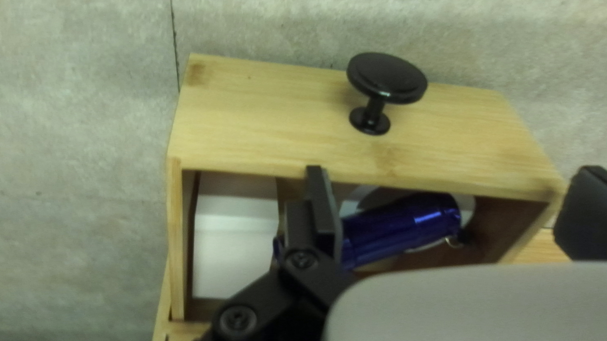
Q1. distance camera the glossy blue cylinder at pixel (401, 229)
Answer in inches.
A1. 7.9 inches.

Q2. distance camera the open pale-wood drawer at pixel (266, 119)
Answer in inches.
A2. 6.5 inches.

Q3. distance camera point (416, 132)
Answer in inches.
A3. 7.1 inches.

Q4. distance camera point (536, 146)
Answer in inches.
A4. 7.5 inches.

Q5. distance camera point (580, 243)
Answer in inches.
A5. 5.9 inches.

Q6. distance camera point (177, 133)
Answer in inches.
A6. 5.9 inches.

